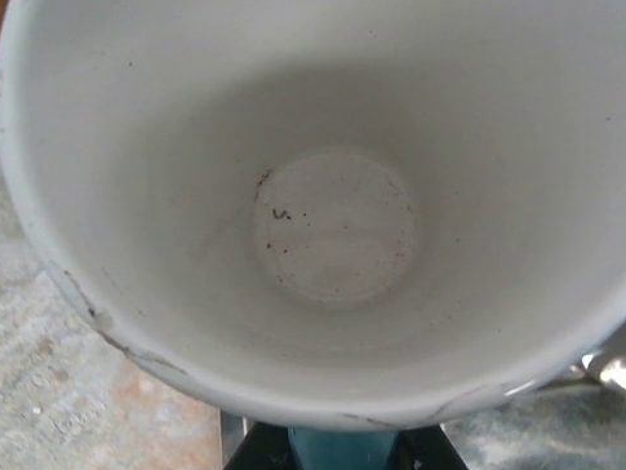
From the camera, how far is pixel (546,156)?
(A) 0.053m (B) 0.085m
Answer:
(B) 0.085m
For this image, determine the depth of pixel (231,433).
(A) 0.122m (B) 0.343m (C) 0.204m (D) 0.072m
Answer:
(C) 0.204m
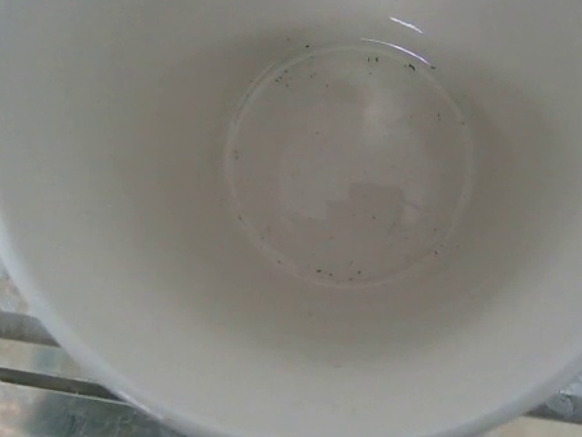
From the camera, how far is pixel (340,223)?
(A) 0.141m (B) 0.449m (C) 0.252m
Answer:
(A) 0.141m
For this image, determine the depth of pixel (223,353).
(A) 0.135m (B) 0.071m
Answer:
(B) 0.071m
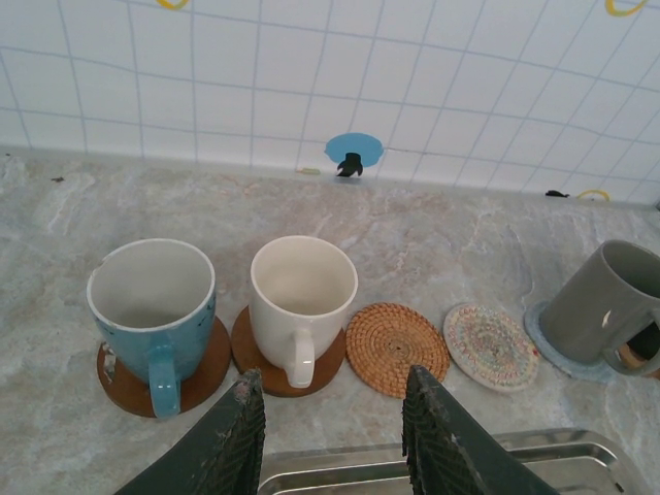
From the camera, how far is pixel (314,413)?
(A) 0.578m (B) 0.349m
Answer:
(B) 0.349m
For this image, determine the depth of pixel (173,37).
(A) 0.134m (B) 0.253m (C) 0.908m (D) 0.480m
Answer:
(D) 0.480m
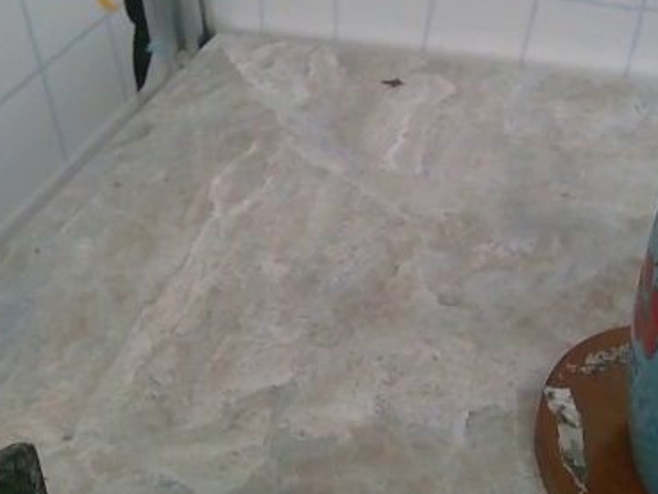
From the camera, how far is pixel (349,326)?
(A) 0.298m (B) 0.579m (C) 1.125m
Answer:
(A) 0.298m
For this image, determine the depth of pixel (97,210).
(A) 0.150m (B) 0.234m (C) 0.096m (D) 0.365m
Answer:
(D) 0.365m
